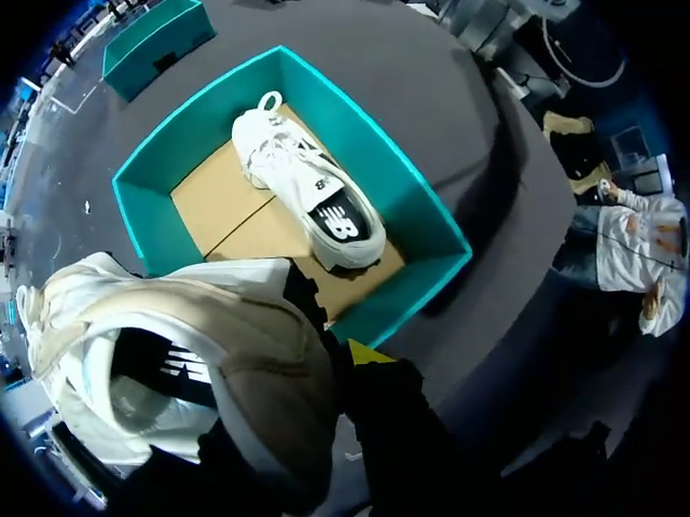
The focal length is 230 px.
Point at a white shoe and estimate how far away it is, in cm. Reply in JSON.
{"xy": [281, 158], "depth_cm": 25.1}
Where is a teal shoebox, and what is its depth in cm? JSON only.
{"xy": [423, 228], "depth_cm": 26.6}
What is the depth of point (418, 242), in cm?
29.8
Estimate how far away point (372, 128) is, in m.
0.21
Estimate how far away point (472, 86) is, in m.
0.38
